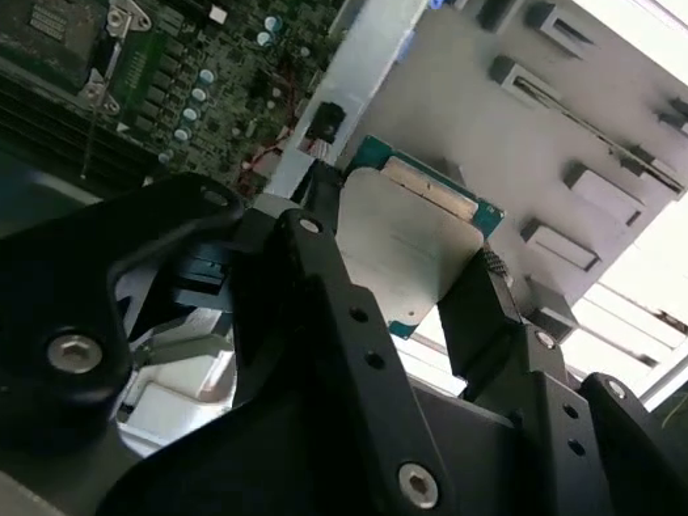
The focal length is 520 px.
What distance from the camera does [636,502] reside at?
9.5cm

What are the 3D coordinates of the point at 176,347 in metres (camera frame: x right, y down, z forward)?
(-0.075, 0.040, 0.237)

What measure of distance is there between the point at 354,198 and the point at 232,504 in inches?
3.67

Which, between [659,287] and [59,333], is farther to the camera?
[659,287]

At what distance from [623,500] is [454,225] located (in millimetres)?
77

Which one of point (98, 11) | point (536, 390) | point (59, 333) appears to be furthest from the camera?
point (98, 11)

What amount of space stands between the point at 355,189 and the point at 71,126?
266 mm

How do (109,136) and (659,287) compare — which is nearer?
(109,136)

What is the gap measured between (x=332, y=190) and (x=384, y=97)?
0.207 meters

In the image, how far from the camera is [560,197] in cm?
35.0

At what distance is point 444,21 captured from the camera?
30.0 cm

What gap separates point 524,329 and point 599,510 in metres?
0.052

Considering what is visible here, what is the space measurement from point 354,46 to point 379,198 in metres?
0.053

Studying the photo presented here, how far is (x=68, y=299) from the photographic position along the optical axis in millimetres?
71

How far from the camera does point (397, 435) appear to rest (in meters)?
0.068

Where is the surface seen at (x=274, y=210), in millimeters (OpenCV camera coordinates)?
(-16, -11, 125)

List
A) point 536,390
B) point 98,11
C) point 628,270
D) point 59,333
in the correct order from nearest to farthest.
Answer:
point 59,333 → point 536,390 → point 98,11 → point 628,270

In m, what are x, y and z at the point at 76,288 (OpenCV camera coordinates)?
(-0.037, 0.004, 0.073)

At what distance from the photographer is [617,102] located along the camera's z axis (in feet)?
1.044

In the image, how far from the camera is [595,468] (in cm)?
8.2

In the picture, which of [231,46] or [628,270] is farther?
[628,270]

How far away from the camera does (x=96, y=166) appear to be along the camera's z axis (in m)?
0.343

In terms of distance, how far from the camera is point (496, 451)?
0.085 m
